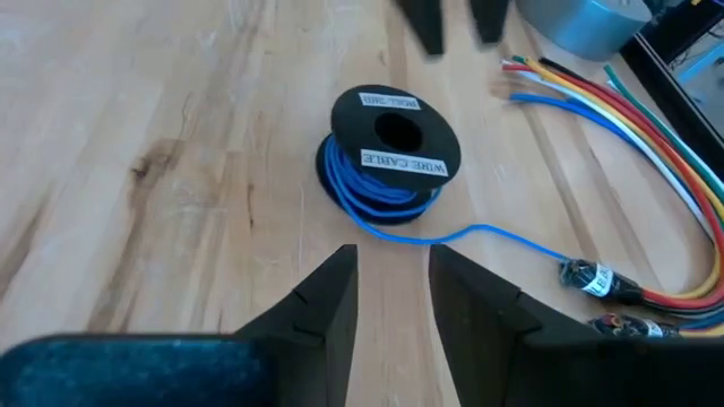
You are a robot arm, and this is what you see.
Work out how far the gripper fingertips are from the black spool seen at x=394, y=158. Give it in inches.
Approximately 2.7 inches.
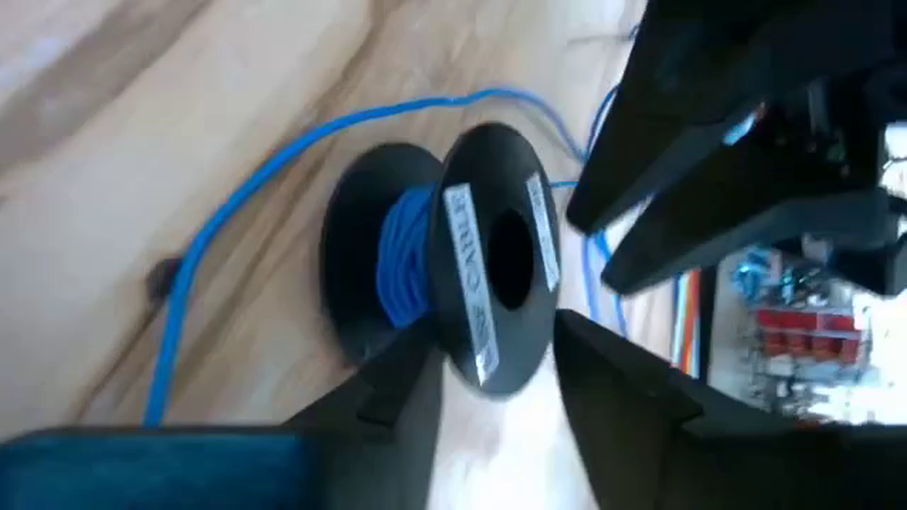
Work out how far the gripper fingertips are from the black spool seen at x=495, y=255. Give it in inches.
Approximately 0.7 inches.
